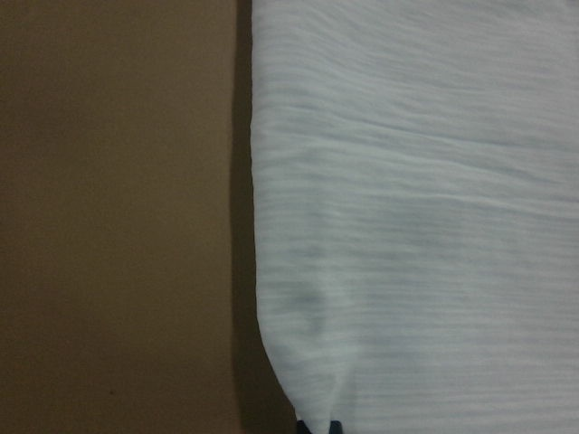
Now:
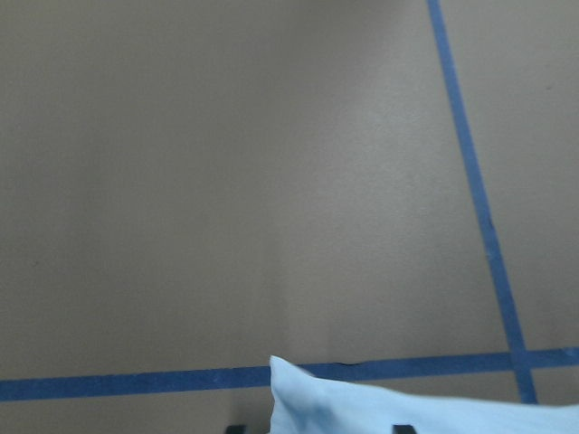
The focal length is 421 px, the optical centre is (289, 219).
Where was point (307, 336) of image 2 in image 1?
out of view
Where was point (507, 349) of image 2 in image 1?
out of view
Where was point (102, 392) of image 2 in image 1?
out of view
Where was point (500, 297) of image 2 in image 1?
out of view
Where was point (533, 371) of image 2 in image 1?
out of view
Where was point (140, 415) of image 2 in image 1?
out of view
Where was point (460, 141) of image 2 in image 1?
out of view
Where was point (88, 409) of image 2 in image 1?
out of view
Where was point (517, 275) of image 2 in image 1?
out of view
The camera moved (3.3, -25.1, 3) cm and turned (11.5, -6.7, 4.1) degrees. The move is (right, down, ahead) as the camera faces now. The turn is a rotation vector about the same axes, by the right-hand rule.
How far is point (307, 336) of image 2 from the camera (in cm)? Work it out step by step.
Match in image 1: out of view, so can't triangulate
Depth by eye ≈ 22.9 cm
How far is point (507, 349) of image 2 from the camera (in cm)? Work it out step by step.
Match in image 1: out of view, so can't triangulate
Depth by eye ≈ 23.5 cm
